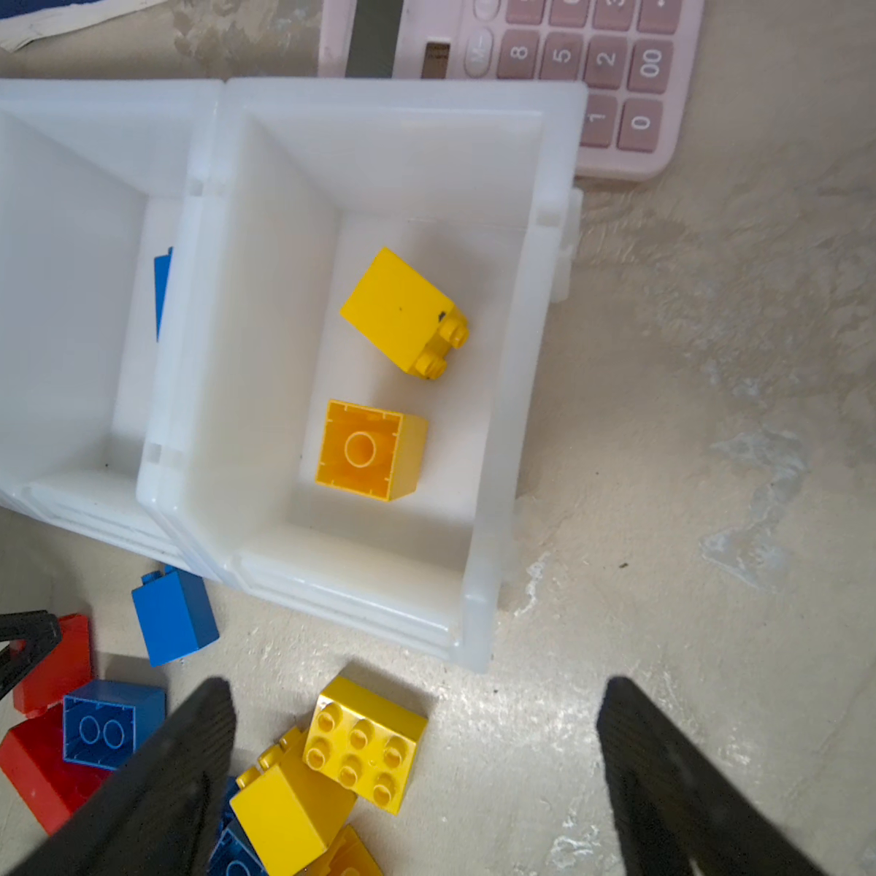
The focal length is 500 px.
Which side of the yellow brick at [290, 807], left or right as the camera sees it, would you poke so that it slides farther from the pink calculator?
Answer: Right
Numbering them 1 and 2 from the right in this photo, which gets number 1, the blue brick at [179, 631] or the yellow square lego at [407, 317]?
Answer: The yellow square lego
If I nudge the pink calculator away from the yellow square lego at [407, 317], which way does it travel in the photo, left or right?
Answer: Right
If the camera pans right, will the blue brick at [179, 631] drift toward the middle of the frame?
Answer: No
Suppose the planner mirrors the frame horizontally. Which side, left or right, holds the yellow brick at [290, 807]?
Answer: Right
